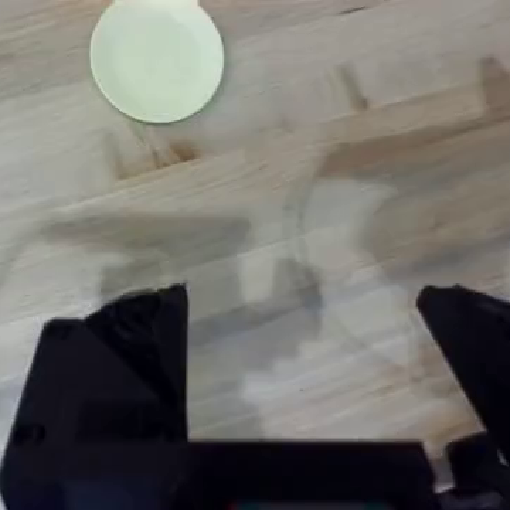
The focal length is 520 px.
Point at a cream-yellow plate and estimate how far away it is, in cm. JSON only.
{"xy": [157, 58], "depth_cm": 44.6}
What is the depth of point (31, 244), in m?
0.44
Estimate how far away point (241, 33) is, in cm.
45.8
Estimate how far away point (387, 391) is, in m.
0.47
